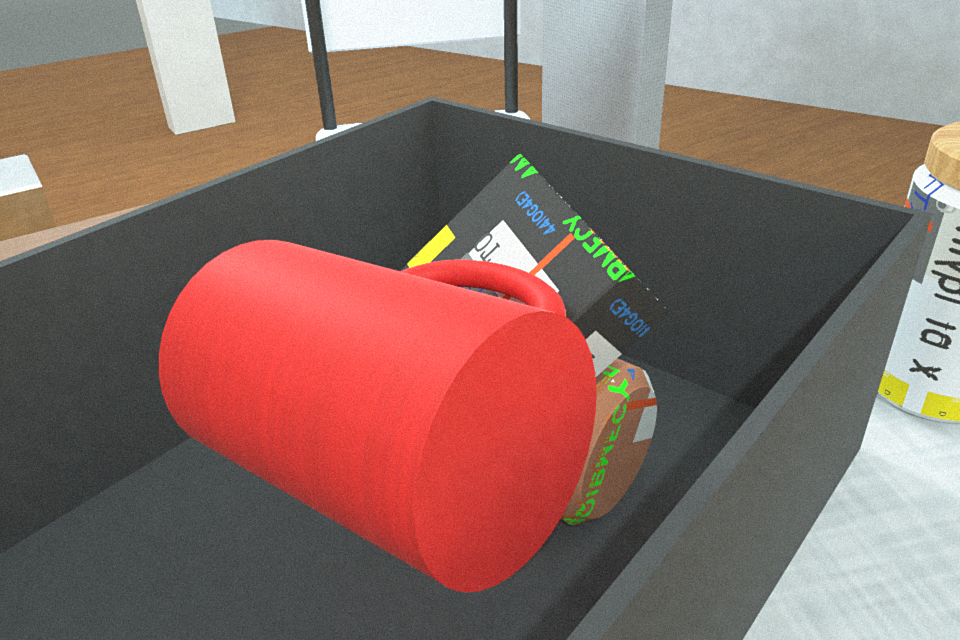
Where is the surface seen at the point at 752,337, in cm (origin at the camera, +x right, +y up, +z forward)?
(12.8, -0.8, 37.0)

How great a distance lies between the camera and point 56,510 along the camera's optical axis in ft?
1.115

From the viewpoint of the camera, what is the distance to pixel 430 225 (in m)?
0.471

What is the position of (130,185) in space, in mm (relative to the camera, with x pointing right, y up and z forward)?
(-1147, 441, 2582)

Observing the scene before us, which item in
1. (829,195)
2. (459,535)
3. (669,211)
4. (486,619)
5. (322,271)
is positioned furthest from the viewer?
(669,211)

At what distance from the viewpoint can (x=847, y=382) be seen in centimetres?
27.6

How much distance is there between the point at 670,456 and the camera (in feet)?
1.184

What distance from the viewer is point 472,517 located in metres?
0.191

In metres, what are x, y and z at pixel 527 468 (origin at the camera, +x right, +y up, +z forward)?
(0.012, -0.039, 0.205)

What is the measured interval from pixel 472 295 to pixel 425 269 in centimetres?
8.2

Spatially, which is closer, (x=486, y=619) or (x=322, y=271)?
(x=322, y=271)

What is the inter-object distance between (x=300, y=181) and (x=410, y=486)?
0.246m

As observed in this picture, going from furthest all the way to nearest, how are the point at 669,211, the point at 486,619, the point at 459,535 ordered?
1. the point at 669,211
2. the point at 486,619
3. the point at 459,535

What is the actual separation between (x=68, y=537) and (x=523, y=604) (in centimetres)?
19.4

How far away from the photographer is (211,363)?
0.727 feet

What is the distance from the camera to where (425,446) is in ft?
0.562

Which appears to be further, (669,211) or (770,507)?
(669,211)

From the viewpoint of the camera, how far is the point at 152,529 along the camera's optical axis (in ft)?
1.098

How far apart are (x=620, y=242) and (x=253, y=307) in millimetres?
224

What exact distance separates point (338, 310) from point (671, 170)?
20.9cm

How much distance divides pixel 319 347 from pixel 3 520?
0.212 m

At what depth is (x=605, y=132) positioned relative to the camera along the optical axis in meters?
1.933
